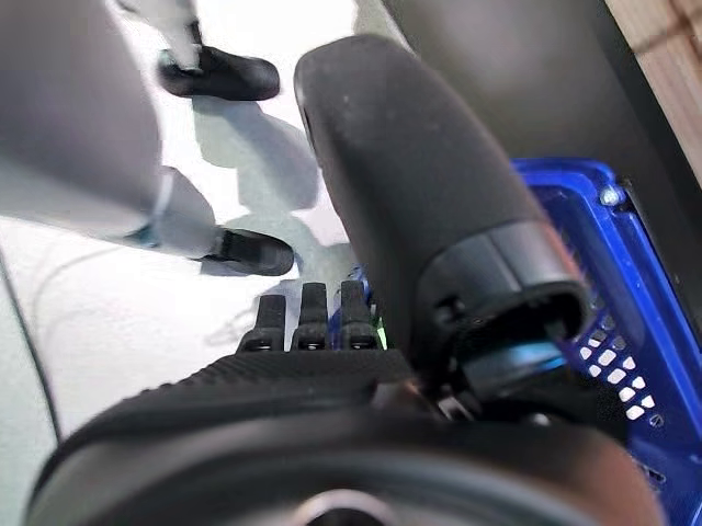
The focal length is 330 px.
The camera is separated from the basket at pixel (632, 339) by 315 millimetres.
Judging by eye, the surface at (517, 287) is 51 millimetres from the camera.
The surface at (629, 224) lies at roughly 286 millimetres from the camera.
Between the surface at (248, 304) and the surface at (633, 400), the more distant from the lens is the surface at (248, 304).
